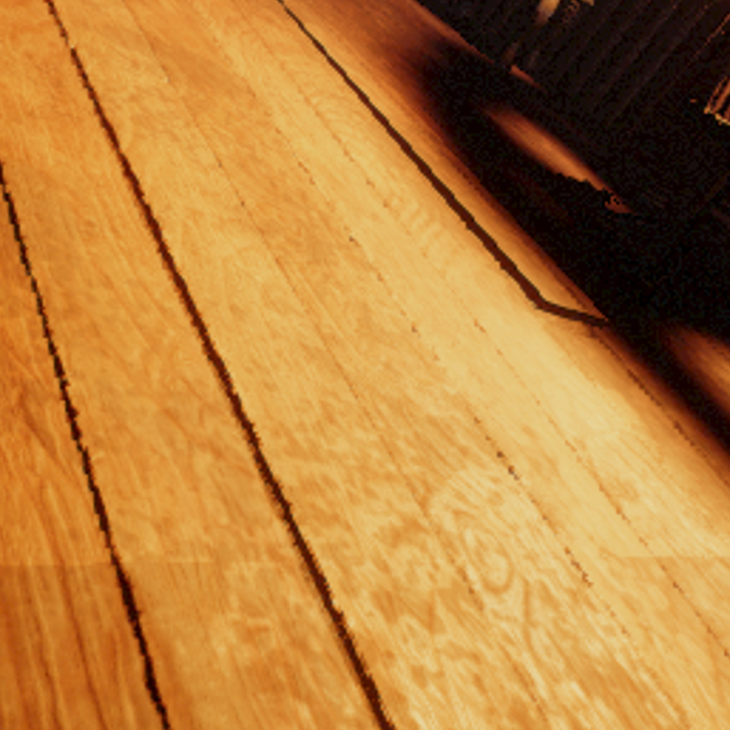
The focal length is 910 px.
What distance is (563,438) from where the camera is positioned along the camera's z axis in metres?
1.62

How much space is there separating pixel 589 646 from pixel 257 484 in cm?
48

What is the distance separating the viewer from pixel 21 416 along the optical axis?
88 centimetres

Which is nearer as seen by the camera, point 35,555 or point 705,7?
point 35,555

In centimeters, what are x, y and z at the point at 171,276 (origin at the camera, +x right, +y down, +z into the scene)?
(-27, -13, 123)

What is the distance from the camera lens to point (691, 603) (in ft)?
4.75

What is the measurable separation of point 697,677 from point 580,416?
545 mm

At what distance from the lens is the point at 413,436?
1314 millimetres

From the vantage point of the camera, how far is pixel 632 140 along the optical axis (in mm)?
3862

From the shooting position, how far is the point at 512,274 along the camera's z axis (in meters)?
2.11

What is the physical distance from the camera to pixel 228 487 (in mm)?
991

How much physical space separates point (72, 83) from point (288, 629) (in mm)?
1047

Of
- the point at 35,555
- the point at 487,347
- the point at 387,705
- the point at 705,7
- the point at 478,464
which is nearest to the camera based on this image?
the point at 35,555

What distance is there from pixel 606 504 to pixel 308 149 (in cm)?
96

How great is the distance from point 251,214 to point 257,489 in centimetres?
66

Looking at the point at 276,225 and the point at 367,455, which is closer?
the point at 367,455

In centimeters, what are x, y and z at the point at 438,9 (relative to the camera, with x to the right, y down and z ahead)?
(39, -196, 487)

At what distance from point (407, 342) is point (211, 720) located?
0.85 metres

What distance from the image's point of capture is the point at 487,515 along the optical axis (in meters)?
1.28

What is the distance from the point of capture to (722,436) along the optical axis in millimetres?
2148

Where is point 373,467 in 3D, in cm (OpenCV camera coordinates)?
(1, 13, 119)

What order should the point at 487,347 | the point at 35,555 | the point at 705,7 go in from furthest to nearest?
the point at 705,7 → the point at 487,347 → the point at 35,555

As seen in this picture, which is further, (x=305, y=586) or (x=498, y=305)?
(x=498, y=305)
